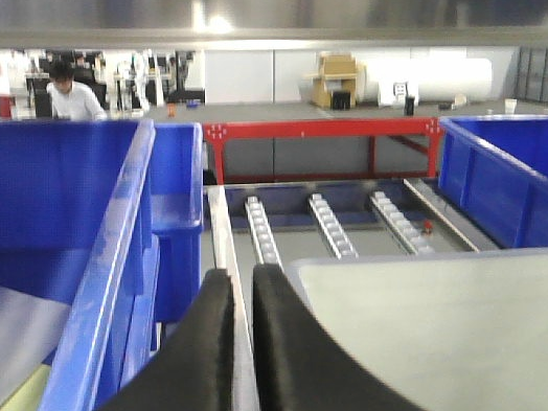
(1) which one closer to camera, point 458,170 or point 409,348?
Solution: Point 409,348
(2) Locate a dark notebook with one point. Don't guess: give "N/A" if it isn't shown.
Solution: N/A
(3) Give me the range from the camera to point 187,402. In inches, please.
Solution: About 2.8 in
